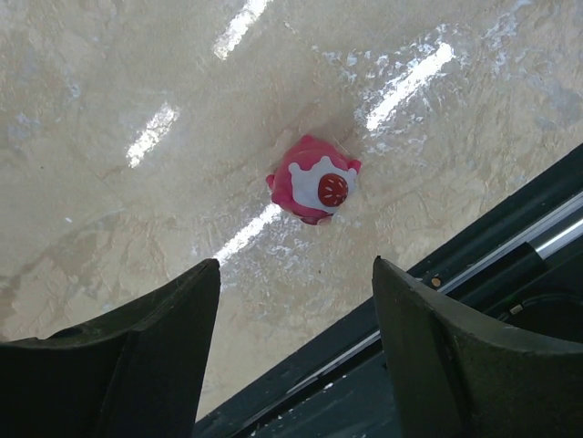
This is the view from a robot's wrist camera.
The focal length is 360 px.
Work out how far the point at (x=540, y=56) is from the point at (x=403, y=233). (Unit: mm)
113 mm

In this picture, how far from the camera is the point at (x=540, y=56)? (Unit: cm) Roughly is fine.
17 cm

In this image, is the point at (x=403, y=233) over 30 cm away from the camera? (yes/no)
no

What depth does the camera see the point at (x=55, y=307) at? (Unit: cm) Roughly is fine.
26 cm

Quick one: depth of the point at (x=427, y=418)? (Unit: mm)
88 mm

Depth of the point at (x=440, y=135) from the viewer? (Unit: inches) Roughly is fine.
8 in

